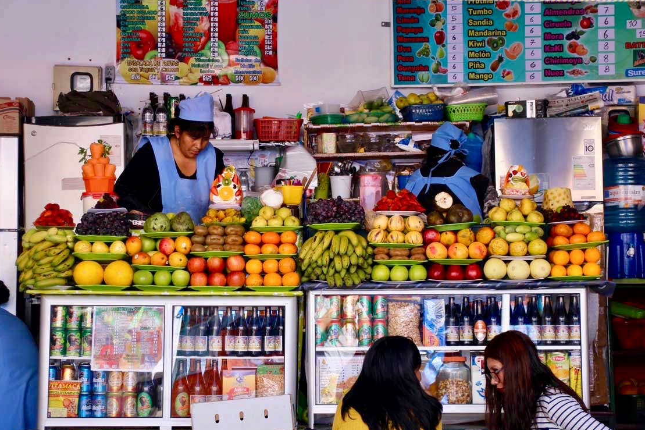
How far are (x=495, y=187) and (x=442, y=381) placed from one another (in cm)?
268

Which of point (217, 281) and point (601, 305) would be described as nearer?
point (217, 281)

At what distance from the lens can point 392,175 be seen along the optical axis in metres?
7.12

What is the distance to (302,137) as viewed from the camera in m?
7.21

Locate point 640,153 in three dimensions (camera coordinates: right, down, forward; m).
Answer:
(2.84, -0.55, 6.72)

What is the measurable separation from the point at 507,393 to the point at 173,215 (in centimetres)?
236

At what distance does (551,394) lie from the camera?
10.2ft

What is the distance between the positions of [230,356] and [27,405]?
53.5 inches

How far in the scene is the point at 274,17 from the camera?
24.2 ft

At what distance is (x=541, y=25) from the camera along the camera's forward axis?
7.30 m

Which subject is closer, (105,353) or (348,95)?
(105,353)

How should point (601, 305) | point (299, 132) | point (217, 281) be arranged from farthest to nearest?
point (299, 132) → point (601, 305) → point (217, 281)

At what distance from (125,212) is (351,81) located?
3.42 metres

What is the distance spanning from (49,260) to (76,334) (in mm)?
455

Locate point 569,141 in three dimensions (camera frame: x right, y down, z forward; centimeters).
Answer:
(219, -65, 664)

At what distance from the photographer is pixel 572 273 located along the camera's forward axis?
4.41 meters

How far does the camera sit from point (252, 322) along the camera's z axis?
4.46 metres

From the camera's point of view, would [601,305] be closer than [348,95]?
Yes

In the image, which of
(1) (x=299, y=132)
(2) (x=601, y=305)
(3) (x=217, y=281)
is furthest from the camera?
(1) (x=299, y=132)

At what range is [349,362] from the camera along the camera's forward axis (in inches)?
176

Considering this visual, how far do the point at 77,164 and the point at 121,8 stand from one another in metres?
1.68

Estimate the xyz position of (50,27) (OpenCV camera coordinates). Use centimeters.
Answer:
(-265, -183, 733)

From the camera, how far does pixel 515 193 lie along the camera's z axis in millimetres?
4753
